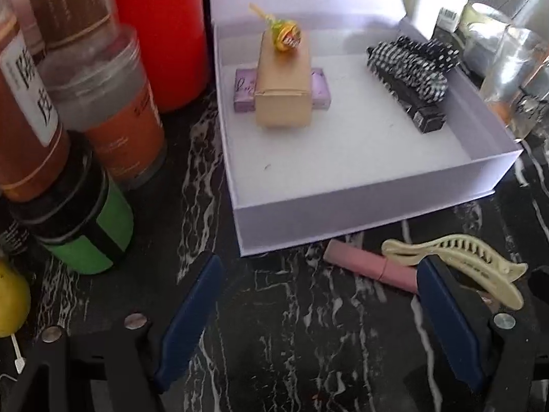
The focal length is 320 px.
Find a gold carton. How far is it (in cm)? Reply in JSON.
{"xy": [282, 86], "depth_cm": 22.6}
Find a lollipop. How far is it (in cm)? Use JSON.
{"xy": [286, 37], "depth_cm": 23.9}
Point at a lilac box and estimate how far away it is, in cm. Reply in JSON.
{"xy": [369, 194], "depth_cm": 18.8}
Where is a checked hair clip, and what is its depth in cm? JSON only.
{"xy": [413, 66], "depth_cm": 28.4}
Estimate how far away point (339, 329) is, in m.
0.180
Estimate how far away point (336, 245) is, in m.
0.202
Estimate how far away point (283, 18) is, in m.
0.301
